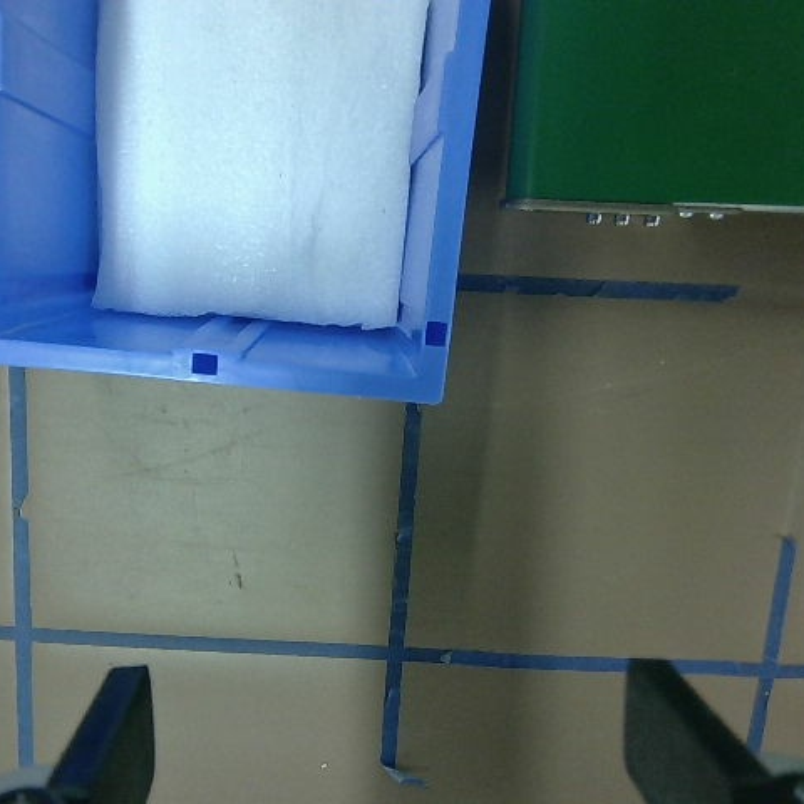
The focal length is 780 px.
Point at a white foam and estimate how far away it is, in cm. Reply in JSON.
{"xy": [257, 116], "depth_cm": 40.3}
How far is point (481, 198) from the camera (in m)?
0.442
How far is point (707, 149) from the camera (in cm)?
36.6
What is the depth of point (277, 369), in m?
0.321
